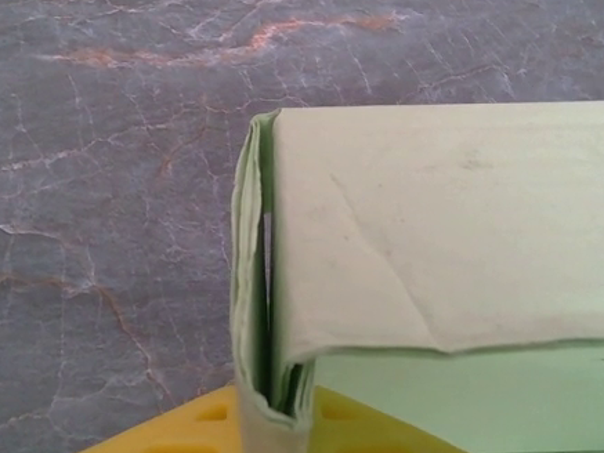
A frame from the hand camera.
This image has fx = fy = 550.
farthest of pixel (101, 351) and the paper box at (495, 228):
pixel (101, 351)
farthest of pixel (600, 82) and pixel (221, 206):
pixel (600, 82)
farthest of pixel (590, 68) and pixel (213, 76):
pixel (590, 68)
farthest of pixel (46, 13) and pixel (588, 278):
pixel (46, 13)
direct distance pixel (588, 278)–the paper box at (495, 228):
1.2 centimeters
